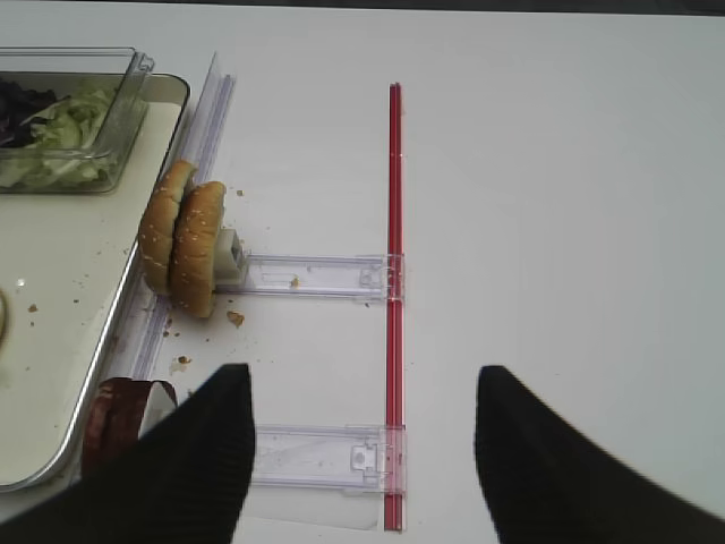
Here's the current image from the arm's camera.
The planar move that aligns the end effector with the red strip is 0.019 metres right and 0.144 metres down.
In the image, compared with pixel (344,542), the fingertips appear higher.
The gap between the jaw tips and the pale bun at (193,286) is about 0.244 metres.
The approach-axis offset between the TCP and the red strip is 0.187 metres.
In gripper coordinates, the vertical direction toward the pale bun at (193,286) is down.
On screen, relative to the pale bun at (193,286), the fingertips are lower.
